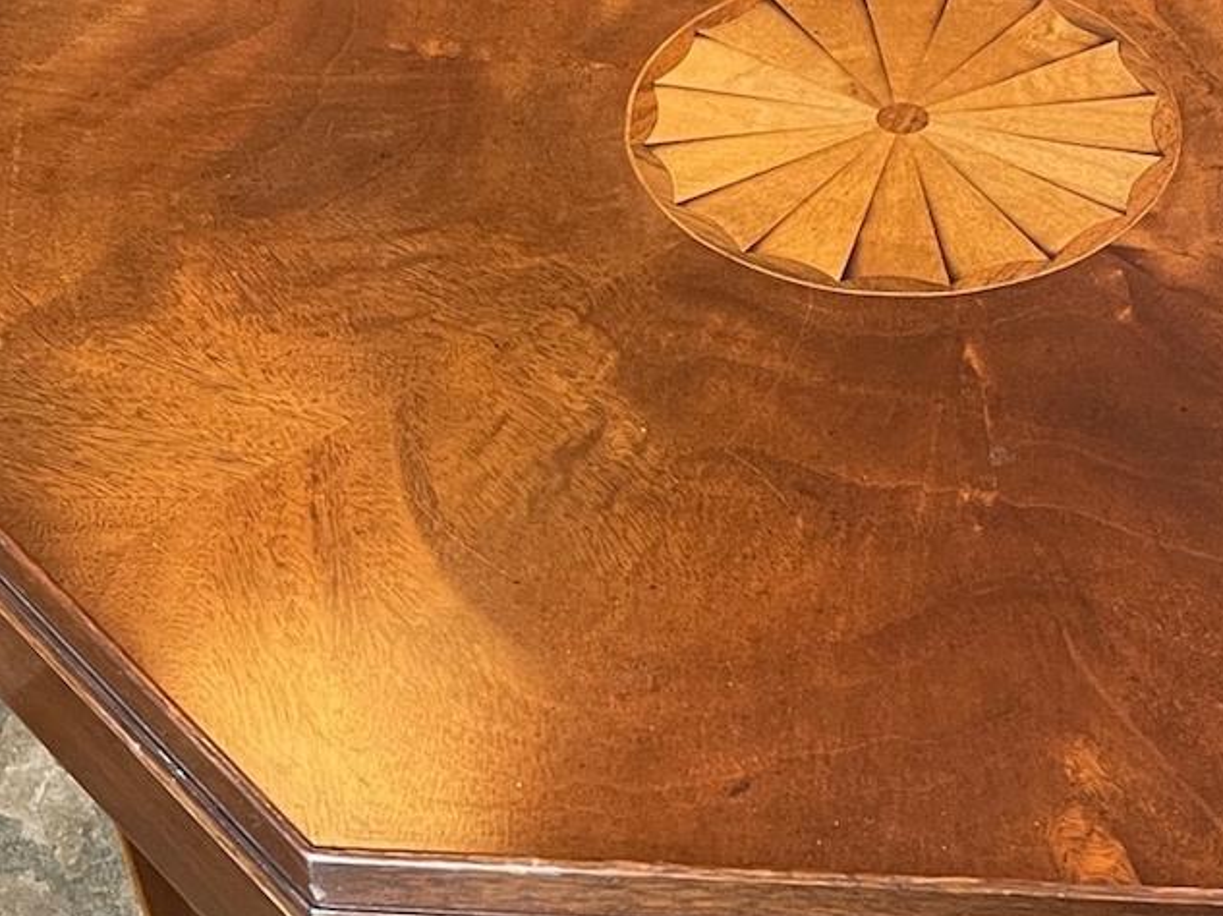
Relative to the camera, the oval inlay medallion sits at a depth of 132 centimeters.
